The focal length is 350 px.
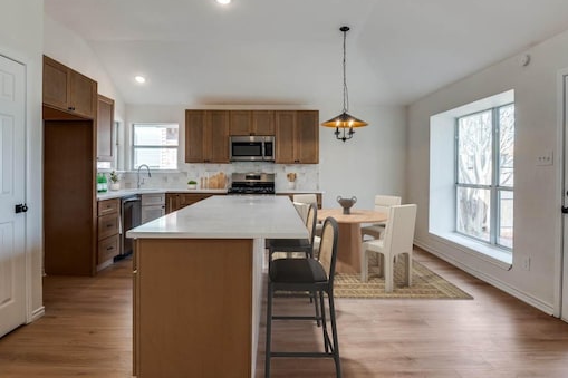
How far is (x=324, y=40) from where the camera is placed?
13.8 ft

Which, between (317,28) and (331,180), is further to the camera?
(331,180)

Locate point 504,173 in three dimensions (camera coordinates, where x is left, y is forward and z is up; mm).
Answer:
(-2524, 4022, 187)

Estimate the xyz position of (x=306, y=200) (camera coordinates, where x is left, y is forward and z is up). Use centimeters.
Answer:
(-29, 459, -14)

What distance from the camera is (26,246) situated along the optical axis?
2.56 meters

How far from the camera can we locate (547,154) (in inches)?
116

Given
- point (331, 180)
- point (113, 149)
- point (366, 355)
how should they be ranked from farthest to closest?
point (331, 180) > point (113, 149) > point (366, 355)

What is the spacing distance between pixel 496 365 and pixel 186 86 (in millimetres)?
5068

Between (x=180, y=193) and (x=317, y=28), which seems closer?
(x=317, y=28)

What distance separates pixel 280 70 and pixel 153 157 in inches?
106

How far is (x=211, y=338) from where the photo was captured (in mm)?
1753

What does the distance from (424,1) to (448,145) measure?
2.49 meters

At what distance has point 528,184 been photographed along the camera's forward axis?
3.19 metres

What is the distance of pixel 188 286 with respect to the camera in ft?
5.67

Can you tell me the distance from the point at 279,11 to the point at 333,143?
2901 mm

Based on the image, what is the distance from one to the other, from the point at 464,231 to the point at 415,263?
1.00 meters

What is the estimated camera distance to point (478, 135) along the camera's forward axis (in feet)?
14.8

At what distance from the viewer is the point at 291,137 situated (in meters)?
5.73

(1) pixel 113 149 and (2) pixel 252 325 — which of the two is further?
(1) pixel 113 149

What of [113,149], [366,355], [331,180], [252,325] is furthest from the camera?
[331,180]

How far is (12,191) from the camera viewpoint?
7.95 ft

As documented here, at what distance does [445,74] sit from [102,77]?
15.4ft

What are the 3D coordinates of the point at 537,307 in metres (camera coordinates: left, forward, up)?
(-2.16, 3.07, -1.00)
